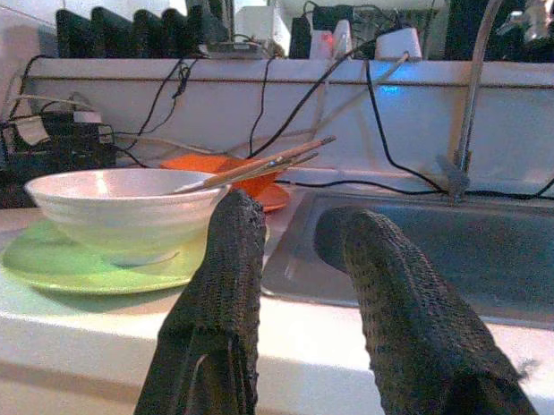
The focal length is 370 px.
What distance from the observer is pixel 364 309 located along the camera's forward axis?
3.48 inches

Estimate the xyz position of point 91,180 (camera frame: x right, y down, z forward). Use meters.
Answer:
(-0.178, -0.026, 0.343)

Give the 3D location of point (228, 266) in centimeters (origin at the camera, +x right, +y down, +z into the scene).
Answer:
(-1.0, 1.2, 7.1)

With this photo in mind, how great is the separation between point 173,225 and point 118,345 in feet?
0.290

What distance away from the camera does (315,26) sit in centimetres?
67.1

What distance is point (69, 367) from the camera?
8.58 inches

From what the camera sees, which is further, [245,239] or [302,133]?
[302,133]

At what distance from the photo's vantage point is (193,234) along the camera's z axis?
0.290 meters

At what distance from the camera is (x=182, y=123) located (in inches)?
27.30

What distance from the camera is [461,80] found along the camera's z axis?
58.5 centimetres

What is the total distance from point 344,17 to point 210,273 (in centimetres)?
68.5

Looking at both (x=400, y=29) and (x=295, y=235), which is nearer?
(x=295, y=235)

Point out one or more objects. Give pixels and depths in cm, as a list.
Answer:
- faucet (472, 91): 55.9 cm
- bowl (123, 210): 24.2 cm

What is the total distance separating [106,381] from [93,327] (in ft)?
0.115

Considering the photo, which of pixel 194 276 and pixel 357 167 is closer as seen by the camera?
pixel 194 276

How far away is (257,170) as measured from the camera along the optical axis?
30.9cm

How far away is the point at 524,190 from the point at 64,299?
27.51 inches

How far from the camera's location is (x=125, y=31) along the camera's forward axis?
75.0cm
